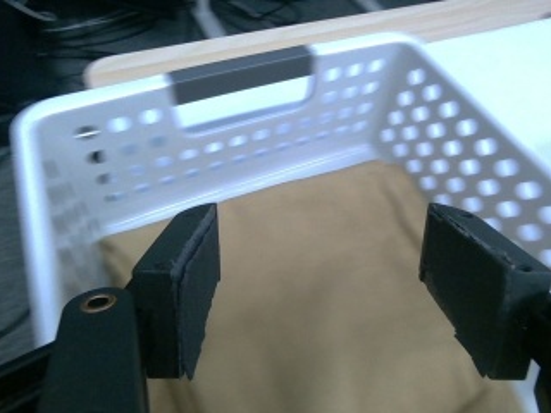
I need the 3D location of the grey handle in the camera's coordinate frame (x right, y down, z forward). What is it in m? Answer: -0.037, -0.062, 0.184
